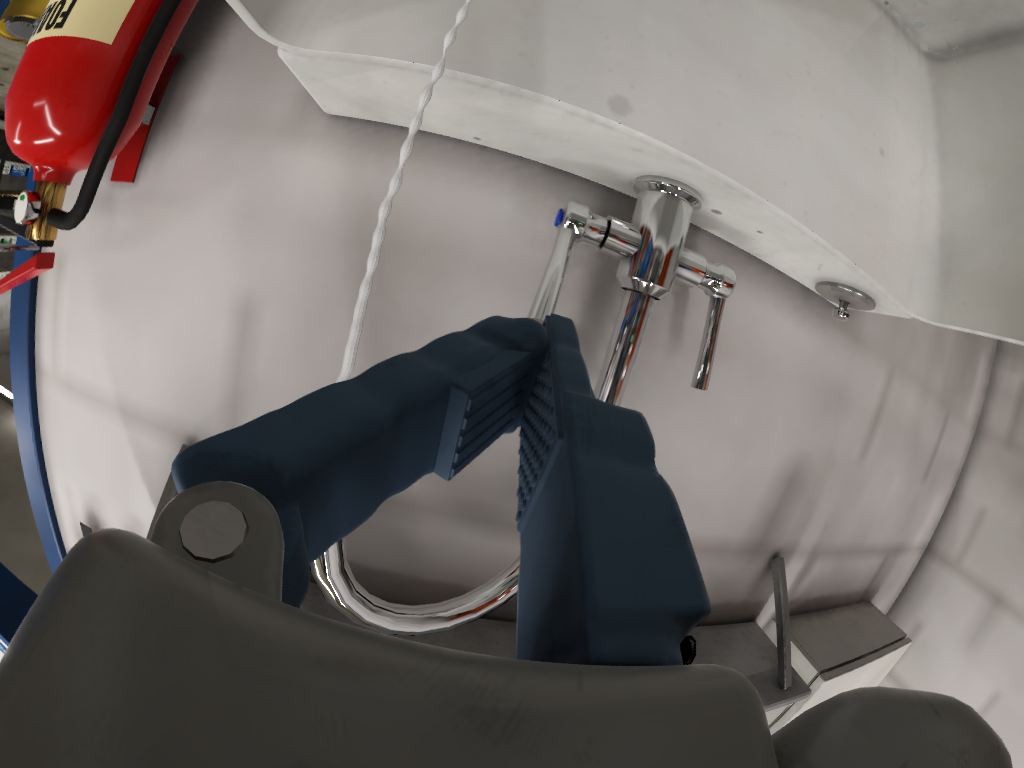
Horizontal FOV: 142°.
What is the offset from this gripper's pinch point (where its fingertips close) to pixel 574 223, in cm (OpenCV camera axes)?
(3.4, -9.3, 10.9)

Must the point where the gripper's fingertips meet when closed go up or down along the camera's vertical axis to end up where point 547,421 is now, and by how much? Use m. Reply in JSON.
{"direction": "down", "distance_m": 0.019}

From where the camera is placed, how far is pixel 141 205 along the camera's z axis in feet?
0.839

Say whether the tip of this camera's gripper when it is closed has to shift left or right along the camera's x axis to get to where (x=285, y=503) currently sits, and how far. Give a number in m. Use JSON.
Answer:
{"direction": "left", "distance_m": 0.041}

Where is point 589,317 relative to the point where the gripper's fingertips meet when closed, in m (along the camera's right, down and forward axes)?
(0.058, -0.044, 0.192)

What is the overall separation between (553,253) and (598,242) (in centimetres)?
3.8

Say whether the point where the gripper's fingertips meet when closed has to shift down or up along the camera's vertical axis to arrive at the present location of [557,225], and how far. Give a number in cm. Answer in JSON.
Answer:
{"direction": "up", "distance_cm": 9.5}

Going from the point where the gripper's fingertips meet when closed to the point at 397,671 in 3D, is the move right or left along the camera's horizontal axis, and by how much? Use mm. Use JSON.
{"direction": "left", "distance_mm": 16}

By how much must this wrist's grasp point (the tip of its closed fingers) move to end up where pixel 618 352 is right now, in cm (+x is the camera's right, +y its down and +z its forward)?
(6.8, -1.1, 13.7)

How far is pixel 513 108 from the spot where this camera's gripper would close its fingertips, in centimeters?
16.6

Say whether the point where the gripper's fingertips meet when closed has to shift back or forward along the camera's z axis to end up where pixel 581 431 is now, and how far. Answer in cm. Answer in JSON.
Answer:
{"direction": "back", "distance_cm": 6.7}

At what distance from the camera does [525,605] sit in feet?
0.237

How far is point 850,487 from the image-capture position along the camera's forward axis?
0.439 metres

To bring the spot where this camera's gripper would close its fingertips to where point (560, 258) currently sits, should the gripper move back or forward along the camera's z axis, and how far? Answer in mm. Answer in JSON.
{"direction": "forward", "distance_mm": 102}

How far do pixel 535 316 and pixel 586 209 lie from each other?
89mm

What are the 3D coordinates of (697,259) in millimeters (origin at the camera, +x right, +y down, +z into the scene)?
(135, -90, 269)

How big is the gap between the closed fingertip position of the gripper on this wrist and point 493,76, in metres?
0.158

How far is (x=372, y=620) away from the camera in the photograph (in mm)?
221

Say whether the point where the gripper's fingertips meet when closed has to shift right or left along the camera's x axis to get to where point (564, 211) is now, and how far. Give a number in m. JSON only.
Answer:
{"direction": "right", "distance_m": 0.028}
